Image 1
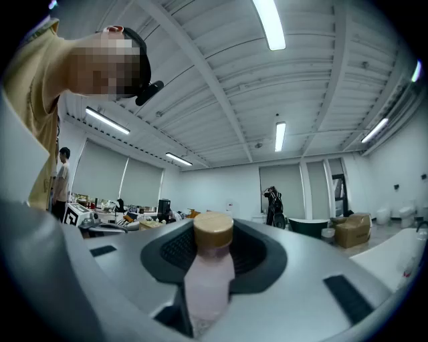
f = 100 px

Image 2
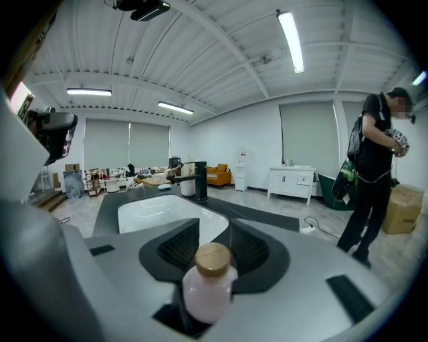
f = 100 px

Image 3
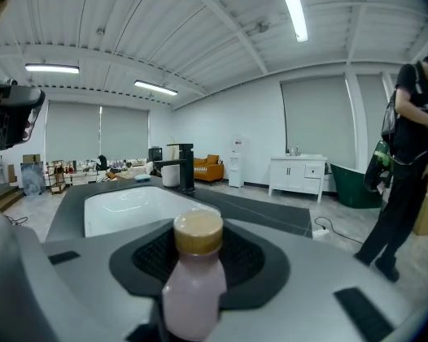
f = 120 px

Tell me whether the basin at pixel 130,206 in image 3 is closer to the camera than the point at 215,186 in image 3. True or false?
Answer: True
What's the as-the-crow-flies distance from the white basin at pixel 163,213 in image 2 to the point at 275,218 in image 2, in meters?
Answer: 0.43m
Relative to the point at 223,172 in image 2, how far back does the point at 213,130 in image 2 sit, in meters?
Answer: 0.59m farther.
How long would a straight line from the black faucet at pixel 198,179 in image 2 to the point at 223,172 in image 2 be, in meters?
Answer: About 2.56m, straight-line.
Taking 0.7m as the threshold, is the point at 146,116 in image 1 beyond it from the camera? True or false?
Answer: True
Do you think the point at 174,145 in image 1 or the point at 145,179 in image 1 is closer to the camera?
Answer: The point at 174,145 in image 1.
